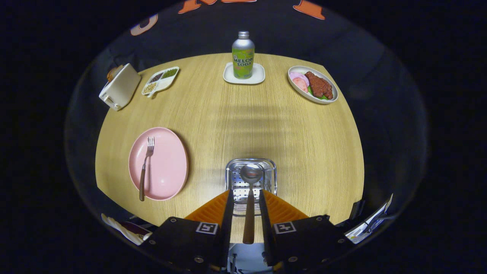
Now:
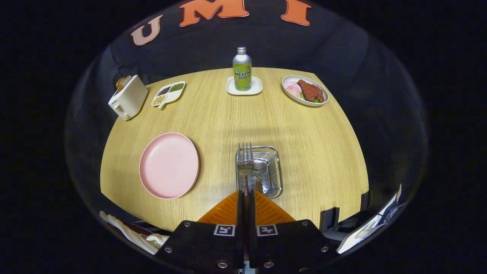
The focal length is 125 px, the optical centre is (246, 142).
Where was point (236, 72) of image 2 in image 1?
[236, 58]
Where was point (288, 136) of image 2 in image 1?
[289, 135]
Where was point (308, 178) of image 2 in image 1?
[305, 185]
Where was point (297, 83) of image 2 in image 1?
[305, 74]
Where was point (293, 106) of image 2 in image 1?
[298, 101]
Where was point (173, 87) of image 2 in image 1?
[165, 73]
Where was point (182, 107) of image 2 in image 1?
[173, 95]
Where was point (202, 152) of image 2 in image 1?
[191, 149]
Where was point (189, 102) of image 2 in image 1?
[181, 90]
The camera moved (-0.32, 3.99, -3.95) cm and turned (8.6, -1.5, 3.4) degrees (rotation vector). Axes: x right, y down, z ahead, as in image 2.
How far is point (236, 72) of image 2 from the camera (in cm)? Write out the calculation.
Match in image 1: (236, 58)
Lens distortion: too large to triangulate
Depth by eye ≈ 34.8 cm
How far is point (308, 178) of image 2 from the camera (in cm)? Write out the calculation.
Match in image 1: (305, 185)
Lens distortion: too large to triangulate
Depth by eye ≈ 27.0 cm
